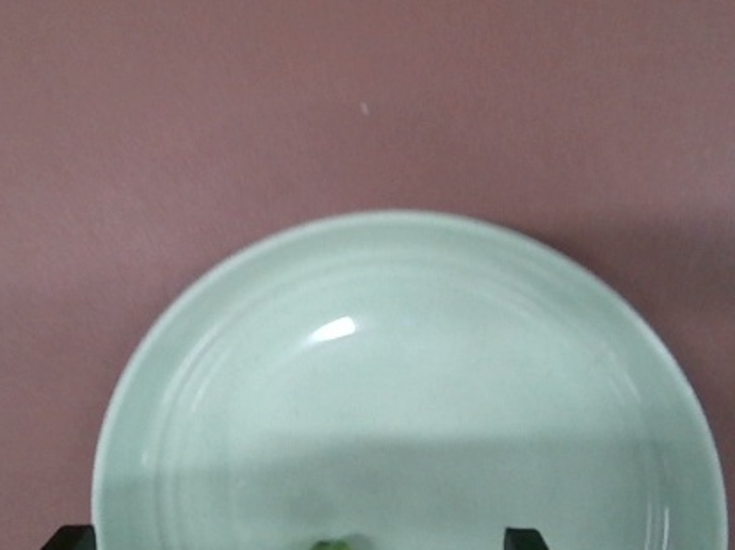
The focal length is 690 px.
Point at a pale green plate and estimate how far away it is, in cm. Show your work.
Location: (405, 385)
Opposite edges: (94, 468), (718, 468)
Apparent span = 718 - 94 = 624 px
Actual span ≈ 19.5 cm
Depth = focal length · actual span / apparent span = 690 · 19.5 / 624 = 21.6 cm
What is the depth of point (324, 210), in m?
0.239
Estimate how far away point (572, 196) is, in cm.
22.9
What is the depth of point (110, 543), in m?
0.231
